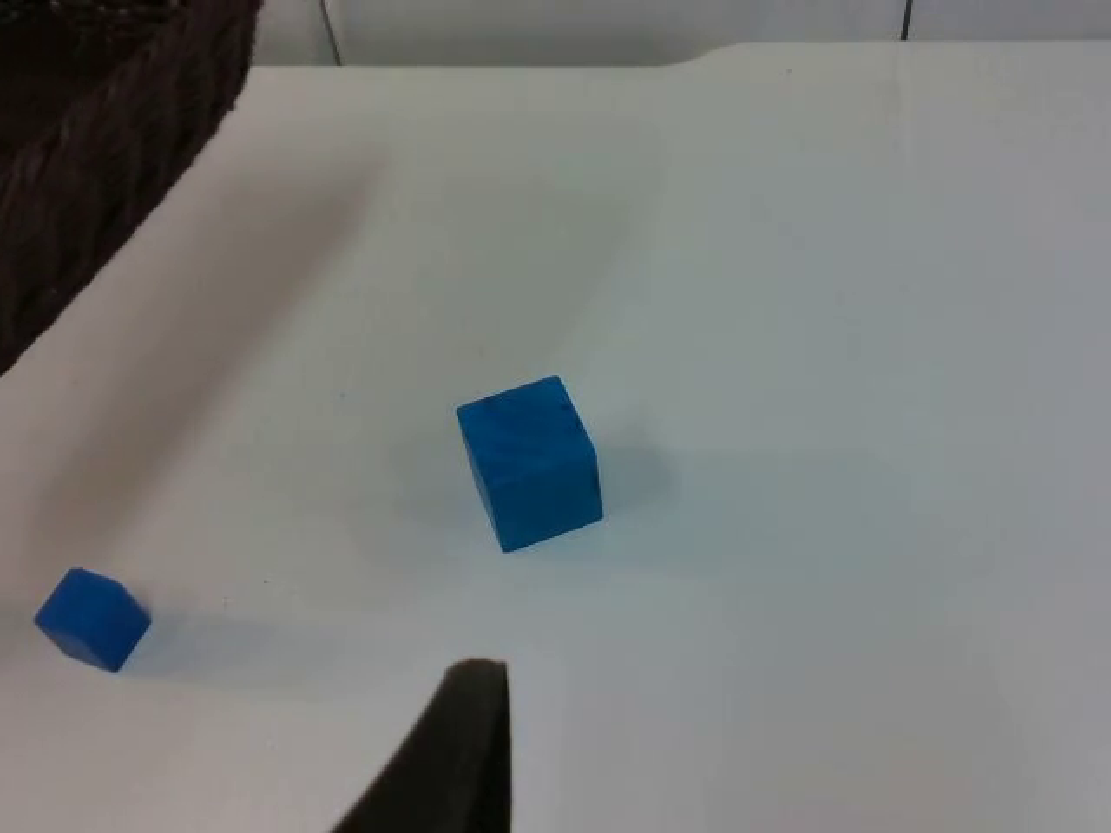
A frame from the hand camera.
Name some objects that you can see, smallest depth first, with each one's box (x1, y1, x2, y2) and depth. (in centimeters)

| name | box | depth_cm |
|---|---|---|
| blue cube | [35, 567, 151, 673] | 43.7 |
| blue cube | [457, 377, 602, 552] | 44.2 |

